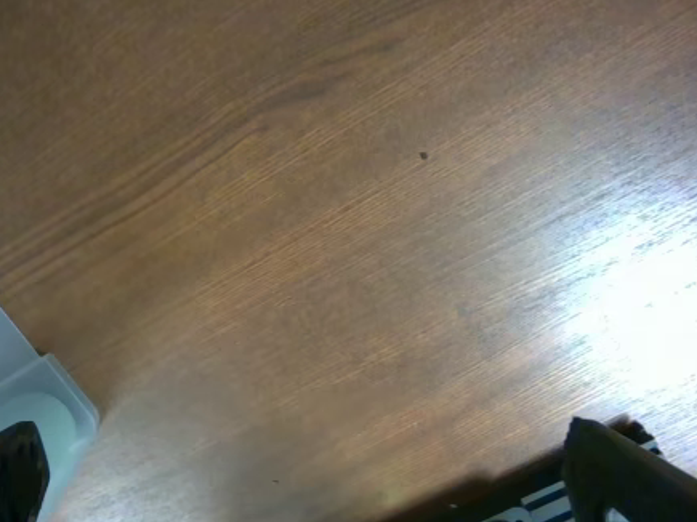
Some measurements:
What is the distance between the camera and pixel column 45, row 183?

About 13.5 in from the camera.

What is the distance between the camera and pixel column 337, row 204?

About 14.0 in from the camera.

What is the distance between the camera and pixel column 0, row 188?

About 13.4 in from the camera.

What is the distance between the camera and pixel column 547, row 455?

About 16.0 in from the camera.

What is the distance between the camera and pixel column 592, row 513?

About 3.5 in from the camera.

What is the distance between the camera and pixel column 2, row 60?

About 12.7 in from the camera.

